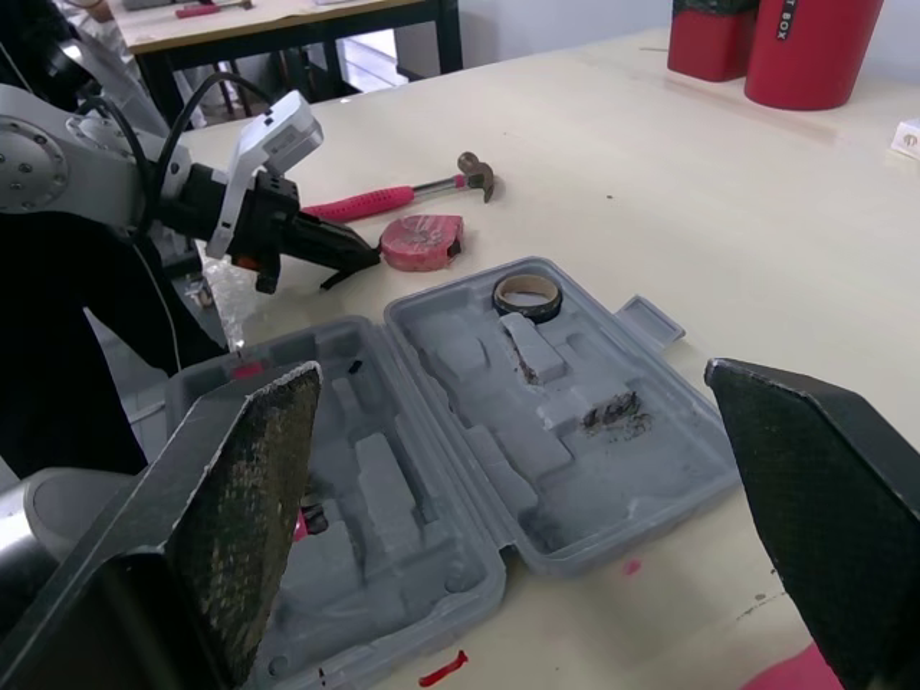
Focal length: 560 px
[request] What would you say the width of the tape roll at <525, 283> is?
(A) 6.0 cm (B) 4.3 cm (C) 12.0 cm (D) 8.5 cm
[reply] B
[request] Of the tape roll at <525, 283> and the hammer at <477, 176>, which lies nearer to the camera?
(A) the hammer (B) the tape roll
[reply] B
